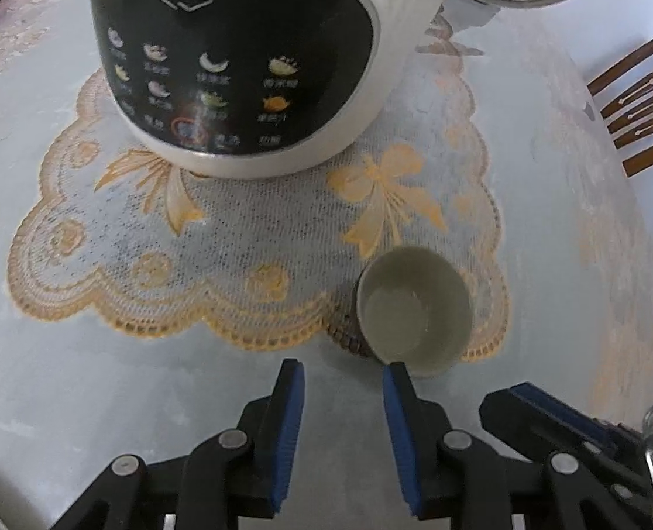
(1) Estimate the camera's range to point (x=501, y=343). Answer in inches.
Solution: I'd say 8in.
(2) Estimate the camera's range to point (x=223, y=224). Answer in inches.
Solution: I'd say 7in.
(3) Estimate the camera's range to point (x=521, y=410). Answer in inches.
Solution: I'd say 4in.
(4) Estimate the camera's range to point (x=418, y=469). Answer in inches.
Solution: I'd say 3in.
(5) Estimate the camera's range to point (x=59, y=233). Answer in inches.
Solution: I'd say 6in.
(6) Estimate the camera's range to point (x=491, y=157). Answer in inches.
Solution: I'd say 10in.
